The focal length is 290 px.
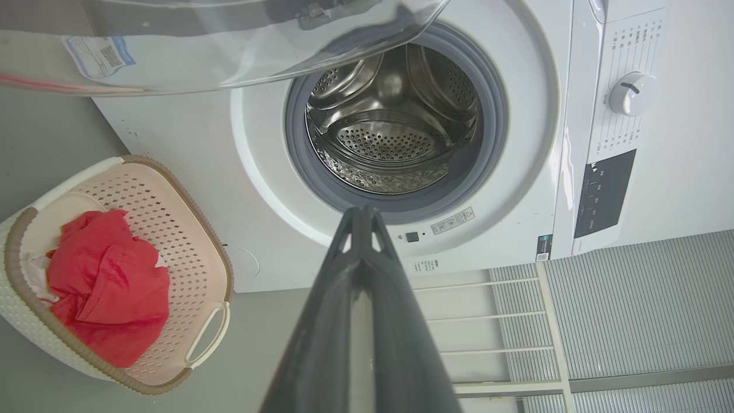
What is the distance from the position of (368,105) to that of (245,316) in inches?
24.83

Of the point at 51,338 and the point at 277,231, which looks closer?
the point at 51,338

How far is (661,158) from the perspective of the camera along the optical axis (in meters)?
0.439

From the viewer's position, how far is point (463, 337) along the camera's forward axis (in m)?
1.559

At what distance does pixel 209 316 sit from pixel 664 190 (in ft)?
2.688

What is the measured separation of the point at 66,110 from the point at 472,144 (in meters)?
0.653

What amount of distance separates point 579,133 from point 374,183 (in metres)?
0.330

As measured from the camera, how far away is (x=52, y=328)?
0.929 feet

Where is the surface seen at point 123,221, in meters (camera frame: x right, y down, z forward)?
(-0.403, 0.025, 0.461)

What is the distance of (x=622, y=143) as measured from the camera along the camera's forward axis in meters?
0.419

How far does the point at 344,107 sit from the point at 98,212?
0.423 meters

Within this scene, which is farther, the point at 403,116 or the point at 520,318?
the point at 520,318

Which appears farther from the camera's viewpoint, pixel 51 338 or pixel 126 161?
pixel 126 161

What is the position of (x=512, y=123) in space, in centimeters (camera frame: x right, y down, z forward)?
(21.4, -12.2, 41.4)

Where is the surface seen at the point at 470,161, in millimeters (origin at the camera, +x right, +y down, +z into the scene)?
(167, -74, 460)

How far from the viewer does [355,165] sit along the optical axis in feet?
1.712

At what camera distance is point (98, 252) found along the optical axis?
0.385 meters

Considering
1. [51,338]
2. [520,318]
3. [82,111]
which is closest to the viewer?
[51,338]

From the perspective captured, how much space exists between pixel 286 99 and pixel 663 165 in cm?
62.2

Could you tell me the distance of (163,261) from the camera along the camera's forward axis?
52.1 cm

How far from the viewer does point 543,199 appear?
18.36 inches

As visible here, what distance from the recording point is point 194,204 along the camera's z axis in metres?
0.473

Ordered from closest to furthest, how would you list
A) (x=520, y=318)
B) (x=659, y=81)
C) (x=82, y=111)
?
(x=659, y=81), (x=82, y=111), (x=520, y=318)
